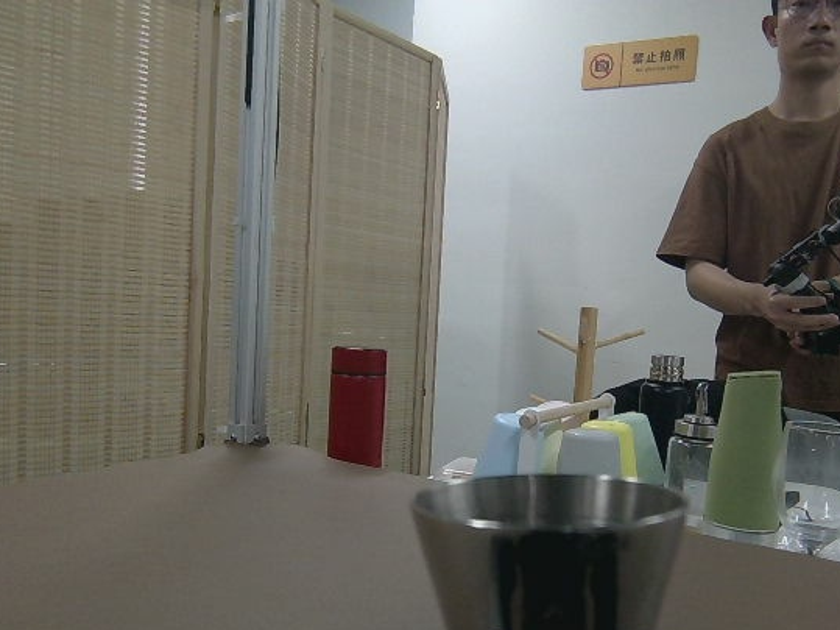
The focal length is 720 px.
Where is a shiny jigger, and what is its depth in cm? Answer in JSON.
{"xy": [552, 565], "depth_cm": 17.7}
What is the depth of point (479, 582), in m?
0.18
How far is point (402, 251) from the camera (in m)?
1.93
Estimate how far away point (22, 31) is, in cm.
105.4
